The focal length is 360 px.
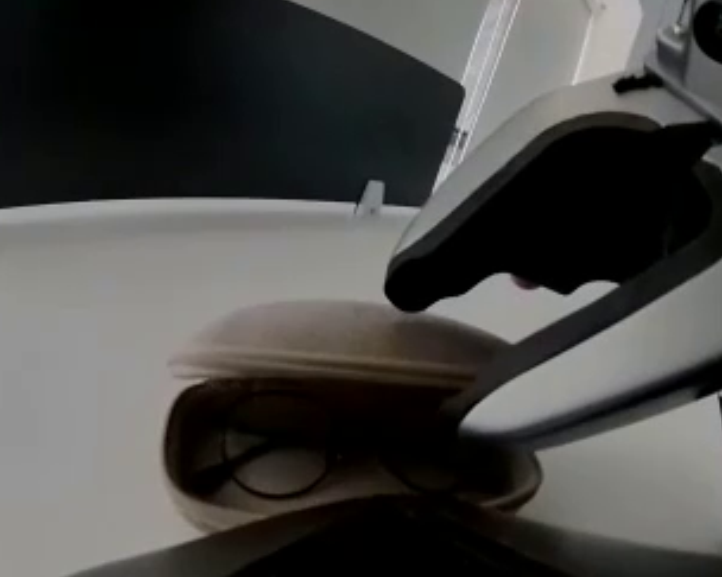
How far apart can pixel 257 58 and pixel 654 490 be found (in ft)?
1.88

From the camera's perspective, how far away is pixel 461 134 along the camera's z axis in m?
1.07

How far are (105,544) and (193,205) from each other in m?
0.42

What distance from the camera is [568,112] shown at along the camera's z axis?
9.4 centimetres

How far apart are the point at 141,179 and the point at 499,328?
1.401 ft

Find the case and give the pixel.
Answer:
(355, 423)

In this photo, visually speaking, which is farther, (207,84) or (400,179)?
(400,179)

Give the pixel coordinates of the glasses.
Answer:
(279, 468)

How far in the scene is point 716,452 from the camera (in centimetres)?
23.7

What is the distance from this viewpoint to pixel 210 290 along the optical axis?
28.2 centimetres

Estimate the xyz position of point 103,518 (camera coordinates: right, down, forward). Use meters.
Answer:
(-0.106, 0.089, 0.112)

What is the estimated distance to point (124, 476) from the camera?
0.432 feet

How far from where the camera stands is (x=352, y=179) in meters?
0.58

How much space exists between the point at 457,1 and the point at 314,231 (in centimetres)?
76.1

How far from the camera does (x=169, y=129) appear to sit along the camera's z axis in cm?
37.0

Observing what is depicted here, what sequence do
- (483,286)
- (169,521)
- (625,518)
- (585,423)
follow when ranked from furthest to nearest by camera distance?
(483,286) → (625,518) → (169,521) → (585,423)

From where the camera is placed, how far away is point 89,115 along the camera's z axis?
11.94 inches

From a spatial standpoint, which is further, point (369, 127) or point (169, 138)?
point (369, 127)

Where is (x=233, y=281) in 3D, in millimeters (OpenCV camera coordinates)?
(-109, -7, 303)
